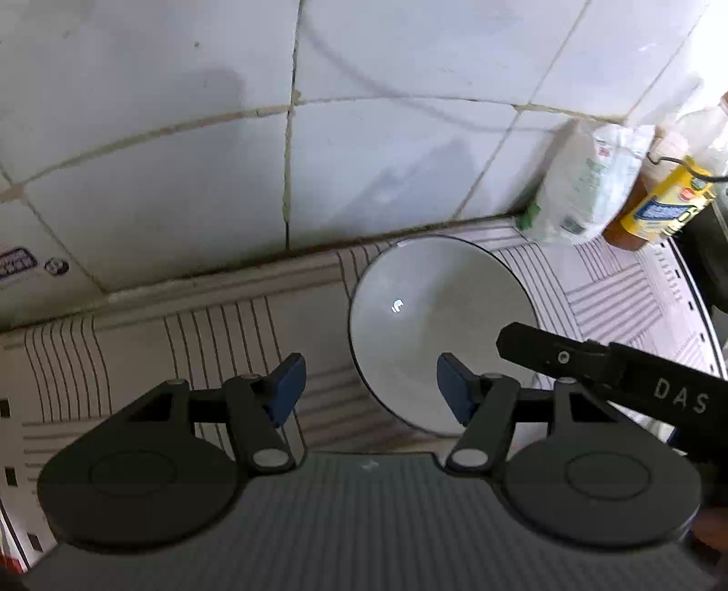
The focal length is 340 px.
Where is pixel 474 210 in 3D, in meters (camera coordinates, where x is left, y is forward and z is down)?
(-0.100, 0.294, -0.063)

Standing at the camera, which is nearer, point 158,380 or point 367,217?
point 158,380

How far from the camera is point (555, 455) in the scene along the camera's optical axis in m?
0.055

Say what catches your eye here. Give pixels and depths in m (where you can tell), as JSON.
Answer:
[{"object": "striped counter", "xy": [182, 337], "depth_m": 0.202}, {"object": "bowl", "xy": [439, 332]}, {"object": "tiled wall", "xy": [182, 137], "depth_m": 0.130}]

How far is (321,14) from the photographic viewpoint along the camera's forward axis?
101mm

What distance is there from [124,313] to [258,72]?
0.609ft

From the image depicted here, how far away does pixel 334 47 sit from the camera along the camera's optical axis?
0.118m

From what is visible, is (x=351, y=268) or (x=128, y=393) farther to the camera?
(x=351, y=268)

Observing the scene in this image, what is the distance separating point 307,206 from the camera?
0.214 metres

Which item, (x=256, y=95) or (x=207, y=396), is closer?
(x=207, y=396)

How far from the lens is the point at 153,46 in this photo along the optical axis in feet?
0.276

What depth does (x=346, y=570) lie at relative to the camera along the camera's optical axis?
0.034 meters

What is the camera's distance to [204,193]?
0.168m

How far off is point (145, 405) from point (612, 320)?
38.3 centimetres

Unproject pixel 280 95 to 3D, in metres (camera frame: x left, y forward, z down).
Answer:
(0.038, 0.132, -0.083)

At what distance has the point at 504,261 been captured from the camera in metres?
0.285

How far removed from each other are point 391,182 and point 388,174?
0.010 metres
